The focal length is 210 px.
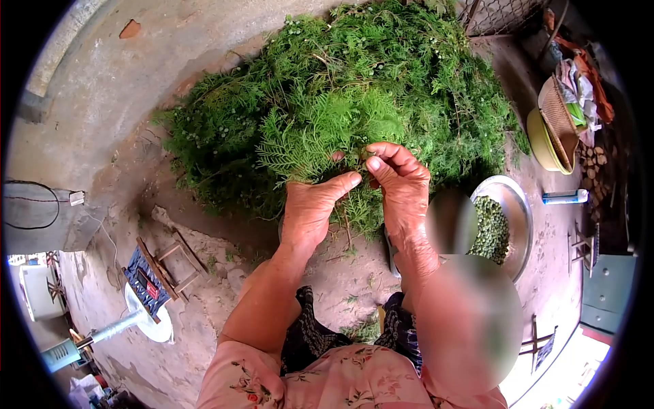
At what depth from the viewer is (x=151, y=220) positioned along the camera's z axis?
2.573ft

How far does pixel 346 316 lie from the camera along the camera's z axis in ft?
2.333

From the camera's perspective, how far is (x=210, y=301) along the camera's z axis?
0.754m

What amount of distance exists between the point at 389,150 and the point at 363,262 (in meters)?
0.566

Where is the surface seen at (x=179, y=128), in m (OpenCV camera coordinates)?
(-0.470, -0.247, 0.539)

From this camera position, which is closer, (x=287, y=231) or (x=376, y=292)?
(x=287, y=231)

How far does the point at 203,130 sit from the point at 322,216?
585 mm

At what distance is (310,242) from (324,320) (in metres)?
0.623

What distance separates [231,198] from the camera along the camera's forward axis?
747 mm

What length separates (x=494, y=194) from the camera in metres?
0.659

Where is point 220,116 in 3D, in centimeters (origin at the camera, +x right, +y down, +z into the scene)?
(-33.9, -28.9, 59.0)

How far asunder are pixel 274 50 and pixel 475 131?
70.6 cm

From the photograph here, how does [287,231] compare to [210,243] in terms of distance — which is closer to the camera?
[287,231]

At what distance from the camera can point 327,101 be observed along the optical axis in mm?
480

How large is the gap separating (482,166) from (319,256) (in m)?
0.740

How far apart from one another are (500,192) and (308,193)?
833 mm

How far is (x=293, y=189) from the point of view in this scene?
245mm

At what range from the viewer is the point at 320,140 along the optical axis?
257 millimetres

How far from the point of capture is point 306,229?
233 millimetres

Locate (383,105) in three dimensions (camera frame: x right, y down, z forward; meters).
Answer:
(0.159, -0.256, 0.491)
